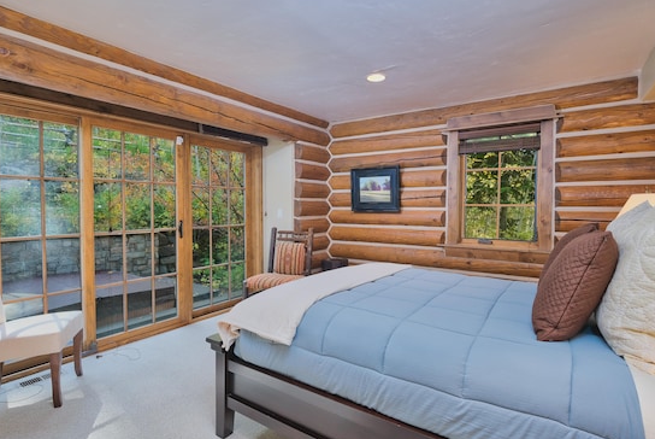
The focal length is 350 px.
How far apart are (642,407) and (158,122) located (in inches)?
151

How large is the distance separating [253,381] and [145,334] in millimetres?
2134

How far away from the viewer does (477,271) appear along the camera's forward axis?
390cm

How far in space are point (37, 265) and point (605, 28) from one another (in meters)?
4.51

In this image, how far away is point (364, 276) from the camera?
8.42 ft

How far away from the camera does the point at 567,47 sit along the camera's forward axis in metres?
2.62

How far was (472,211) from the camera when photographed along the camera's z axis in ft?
13.2

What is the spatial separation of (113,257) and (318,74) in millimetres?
2544

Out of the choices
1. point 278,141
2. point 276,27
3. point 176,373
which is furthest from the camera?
point 278,141

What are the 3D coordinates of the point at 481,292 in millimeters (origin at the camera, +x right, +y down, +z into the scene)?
(961, 458, 2234)

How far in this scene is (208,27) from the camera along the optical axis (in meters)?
2.26

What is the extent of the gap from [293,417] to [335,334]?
1.71ft

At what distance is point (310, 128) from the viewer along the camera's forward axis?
179 inches

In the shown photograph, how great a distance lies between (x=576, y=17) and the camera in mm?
2214

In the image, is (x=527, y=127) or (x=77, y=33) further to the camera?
(x=527, y=127)

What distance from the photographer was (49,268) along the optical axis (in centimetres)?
285

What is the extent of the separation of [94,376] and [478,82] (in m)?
4.13

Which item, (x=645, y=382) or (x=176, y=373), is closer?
(x=645, y=382)

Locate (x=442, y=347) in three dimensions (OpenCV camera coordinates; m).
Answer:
(0.47, 0.52, 1.44)

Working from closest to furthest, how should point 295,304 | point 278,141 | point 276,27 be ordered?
point 295,304, point 276,27, point 278,141

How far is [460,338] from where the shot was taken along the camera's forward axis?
148 cm

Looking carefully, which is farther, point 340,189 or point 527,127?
point 340,189

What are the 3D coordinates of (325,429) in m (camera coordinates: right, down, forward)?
(-0.01, 1.01, 1.69)
